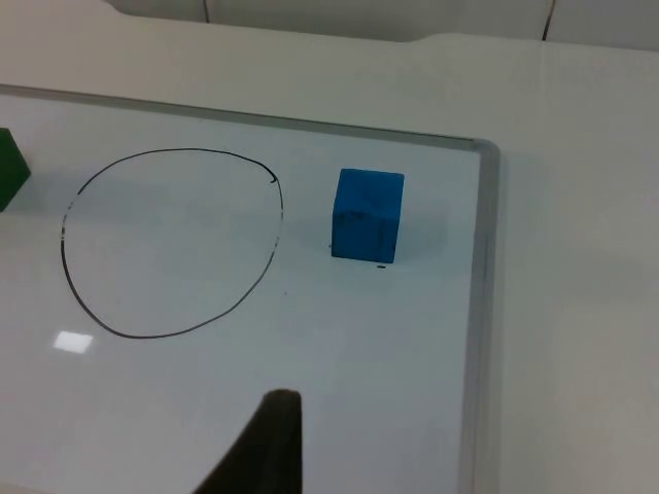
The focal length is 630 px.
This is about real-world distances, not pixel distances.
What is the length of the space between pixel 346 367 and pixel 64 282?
0.738ft

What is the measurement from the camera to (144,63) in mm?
677

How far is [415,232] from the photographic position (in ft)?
1.657

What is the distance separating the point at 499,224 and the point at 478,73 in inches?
8.68

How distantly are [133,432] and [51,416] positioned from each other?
0.183 ft

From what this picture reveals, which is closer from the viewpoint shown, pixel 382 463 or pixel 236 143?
pixel 382 463

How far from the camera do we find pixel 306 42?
2.298ft

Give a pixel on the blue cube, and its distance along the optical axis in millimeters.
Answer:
(368, 215), 447 millimeters

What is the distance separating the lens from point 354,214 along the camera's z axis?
44.8 centimetres

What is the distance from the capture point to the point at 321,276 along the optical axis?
0.476m

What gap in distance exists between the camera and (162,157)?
56.8cm

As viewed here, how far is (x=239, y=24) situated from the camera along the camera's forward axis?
2.507 feet

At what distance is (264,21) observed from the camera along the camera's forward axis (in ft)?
2.479

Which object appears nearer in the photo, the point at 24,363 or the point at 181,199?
the point at 24,363

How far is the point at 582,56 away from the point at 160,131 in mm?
448

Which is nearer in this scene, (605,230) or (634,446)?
(634,446)

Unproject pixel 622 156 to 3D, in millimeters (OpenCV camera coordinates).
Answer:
(264, -97, 568)

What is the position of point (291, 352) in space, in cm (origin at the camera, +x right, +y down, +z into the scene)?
(-2.5, 6.0, 43.2)
